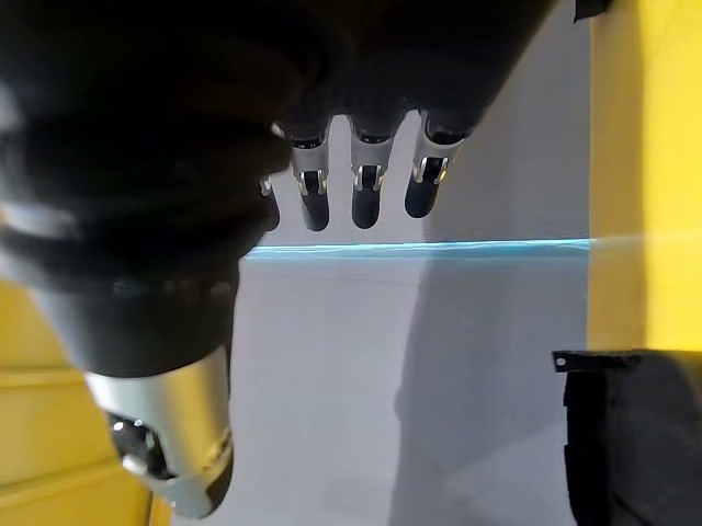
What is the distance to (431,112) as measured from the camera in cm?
6.9

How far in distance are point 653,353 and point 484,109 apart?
150mm

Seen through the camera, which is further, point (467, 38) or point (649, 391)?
point (649, 391)

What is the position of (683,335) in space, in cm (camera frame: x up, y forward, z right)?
(-3.0, 16.4, 17.2)

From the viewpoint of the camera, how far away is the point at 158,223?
4.6 centimetres

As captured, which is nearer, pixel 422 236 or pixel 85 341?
pixel 85 341

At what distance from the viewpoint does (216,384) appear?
6.6cm

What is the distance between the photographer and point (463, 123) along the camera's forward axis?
0.077 metres

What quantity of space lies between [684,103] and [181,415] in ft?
0.863

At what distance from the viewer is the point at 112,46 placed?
0.121ft

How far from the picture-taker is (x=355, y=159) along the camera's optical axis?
0.137 meters

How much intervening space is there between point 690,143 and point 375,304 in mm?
684

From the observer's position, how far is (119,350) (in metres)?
0.053

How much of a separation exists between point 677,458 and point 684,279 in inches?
3.49

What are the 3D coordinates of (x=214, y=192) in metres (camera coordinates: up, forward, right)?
(0.013, 0.049, -0.019)

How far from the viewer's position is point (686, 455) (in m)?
0.128

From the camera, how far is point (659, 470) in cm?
14.5

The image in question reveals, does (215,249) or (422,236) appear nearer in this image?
(215,249)

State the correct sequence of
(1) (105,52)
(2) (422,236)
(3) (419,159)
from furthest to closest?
(2) (422,236) > (3) (419,159) > (1) (105,52)

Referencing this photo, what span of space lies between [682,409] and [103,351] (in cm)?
19.3

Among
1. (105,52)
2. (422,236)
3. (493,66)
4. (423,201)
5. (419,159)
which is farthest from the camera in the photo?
(422,236)

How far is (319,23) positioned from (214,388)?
65 mm

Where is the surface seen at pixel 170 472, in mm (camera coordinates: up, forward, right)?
(-40, 68, -35)
